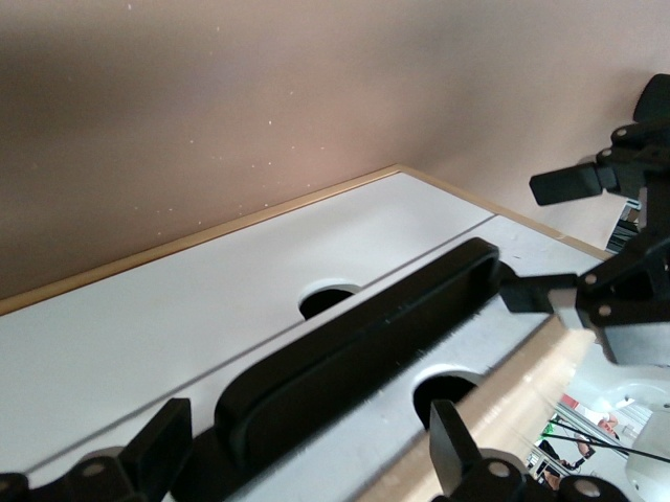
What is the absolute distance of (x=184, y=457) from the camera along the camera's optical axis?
14.2 centimetres

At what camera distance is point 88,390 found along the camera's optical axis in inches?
7.41

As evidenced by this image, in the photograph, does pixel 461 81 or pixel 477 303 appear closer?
pixel 477 303

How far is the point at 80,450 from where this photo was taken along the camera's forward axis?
0.17m

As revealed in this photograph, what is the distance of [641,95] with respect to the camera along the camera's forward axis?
78.5 cm

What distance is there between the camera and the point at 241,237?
0.28 m

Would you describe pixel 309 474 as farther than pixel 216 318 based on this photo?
No

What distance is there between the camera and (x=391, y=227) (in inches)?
12.09

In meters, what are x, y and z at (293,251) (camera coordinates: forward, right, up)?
(0.277, -0.030, 0.003)

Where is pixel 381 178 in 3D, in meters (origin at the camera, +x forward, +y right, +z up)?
(0.363, 0.039, 0.069)

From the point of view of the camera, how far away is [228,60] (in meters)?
0.23

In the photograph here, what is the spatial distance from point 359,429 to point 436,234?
6.67 inches

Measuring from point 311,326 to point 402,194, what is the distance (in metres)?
0.17

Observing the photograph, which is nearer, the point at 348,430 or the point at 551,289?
the point at 348,430

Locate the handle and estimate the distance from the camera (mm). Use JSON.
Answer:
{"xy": [367, 350], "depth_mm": 183}

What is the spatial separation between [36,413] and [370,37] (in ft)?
0.98

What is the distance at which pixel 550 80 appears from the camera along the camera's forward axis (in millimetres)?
506

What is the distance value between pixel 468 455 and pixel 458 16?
1.154ft
